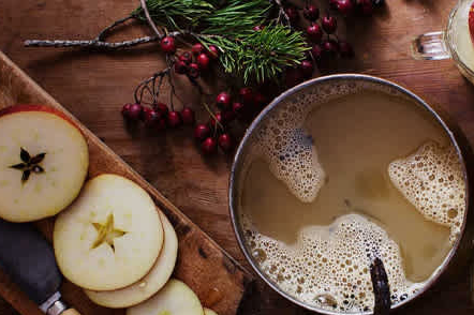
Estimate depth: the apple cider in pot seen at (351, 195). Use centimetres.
66.8
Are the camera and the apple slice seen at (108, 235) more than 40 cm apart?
Yes
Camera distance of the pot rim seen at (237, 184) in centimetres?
64.9
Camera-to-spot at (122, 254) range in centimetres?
69.2
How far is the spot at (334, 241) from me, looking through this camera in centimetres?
67.3
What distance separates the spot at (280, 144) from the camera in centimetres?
68.2
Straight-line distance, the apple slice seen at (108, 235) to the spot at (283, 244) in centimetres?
13.0
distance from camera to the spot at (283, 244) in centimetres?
67.6
